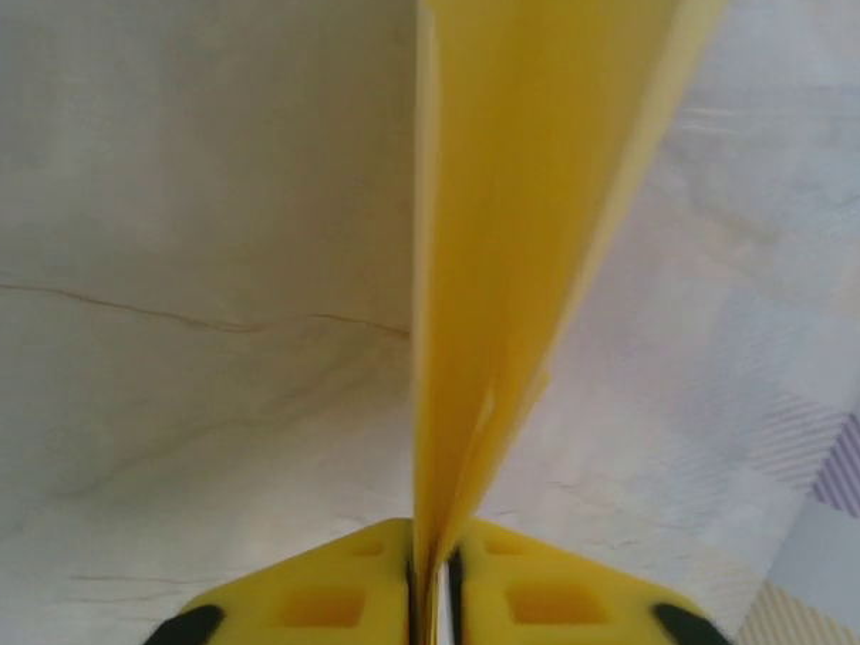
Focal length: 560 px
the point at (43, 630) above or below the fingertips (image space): below
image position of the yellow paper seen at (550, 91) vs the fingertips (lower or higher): higher
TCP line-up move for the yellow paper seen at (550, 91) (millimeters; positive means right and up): (27, 67)
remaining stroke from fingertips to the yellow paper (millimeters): 70
